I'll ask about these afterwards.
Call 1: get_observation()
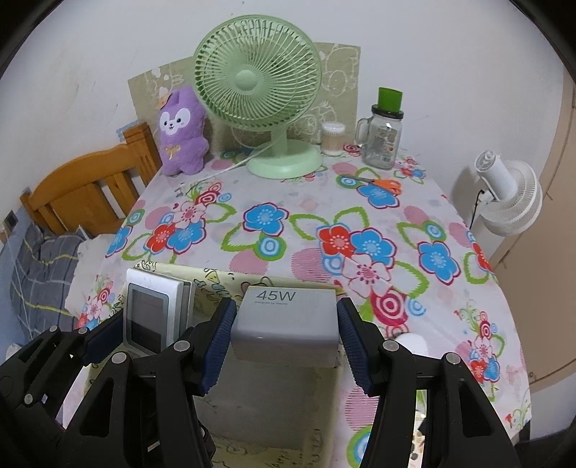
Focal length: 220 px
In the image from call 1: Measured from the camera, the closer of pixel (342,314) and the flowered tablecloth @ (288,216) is pixel (342,314).
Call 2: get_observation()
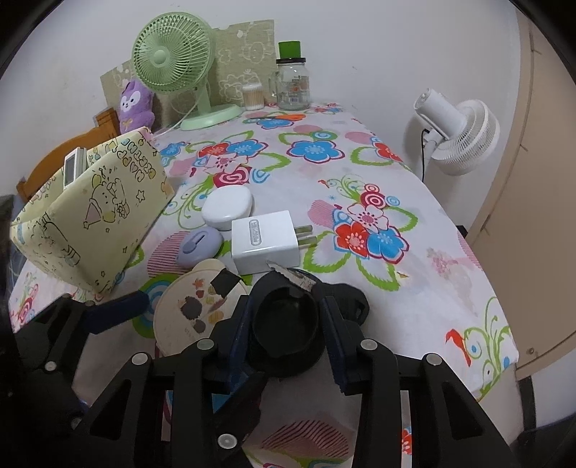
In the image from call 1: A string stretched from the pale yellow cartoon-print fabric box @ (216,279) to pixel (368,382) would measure 146mm.
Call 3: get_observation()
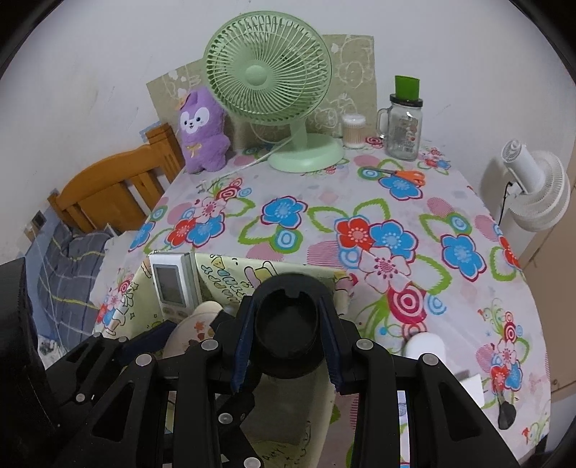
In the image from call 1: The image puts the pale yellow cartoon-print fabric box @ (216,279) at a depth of 179mm.
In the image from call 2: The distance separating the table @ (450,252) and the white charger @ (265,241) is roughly 161mm.
